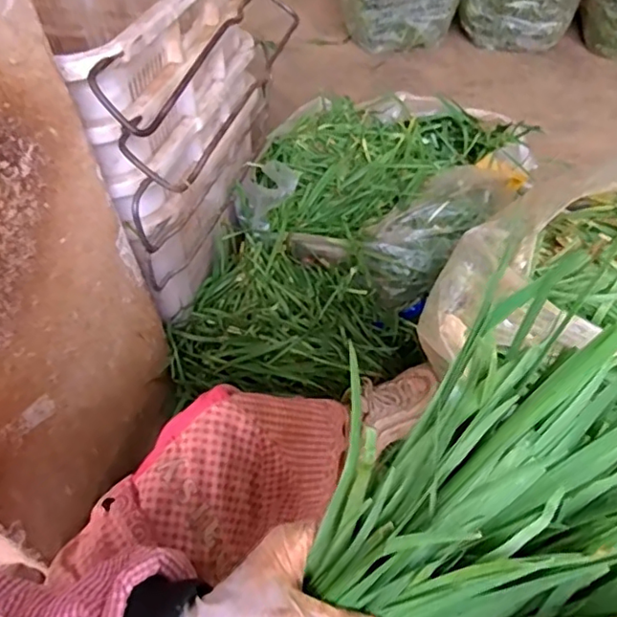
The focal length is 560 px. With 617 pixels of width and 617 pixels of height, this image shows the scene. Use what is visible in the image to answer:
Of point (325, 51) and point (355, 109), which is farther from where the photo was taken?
point (325, 51)

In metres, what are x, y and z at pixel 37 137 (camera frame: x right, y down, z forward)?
(-0.273, -0.173, 0.556)

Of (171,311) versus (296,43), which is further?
(296,43)

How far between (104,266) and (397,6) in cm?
118.1

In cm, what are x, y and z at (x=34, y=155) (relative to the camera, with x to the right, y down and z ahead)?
(-27.6, -15.5, 55.7)

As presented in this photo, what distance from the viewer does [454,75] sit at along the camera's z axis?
1.503m

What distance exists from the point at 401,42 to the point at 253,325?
101.7cm

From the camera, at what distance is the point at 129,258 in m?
0.774

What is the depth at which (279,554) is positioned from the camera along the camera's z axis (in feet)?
1.018

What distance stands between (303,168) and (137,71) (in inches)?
16.48

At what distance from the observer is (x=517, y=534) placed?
0.278 meters

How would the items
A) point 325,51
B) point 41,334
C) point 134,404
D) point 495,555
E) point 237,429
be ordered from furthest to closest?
point 325,51 → point 134,404 → point 41,334 → point 237,429 → point 495,555

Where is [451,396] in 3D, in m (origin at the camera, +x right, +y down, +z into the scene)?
(0.073, 0.045, 0.293)

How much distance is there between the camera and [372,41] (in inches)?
61.03

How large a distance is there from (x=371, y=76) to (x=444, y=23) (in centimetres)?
22.9

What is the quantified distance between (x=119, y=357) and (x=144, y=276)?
4.87 inches

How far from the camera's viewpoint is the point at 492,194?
3.219 ft

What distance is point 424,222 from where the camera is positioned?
0.932 metres

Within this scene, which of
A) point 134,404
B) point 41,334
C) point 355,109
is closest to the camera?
point 41,334

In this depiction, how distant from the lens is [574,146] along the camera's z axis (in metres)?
1.281

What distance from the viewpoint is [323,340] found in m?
0.967

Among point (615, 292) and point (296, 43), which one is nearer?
point (615, 292)

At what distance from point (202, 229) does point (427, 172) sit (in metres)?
0.395
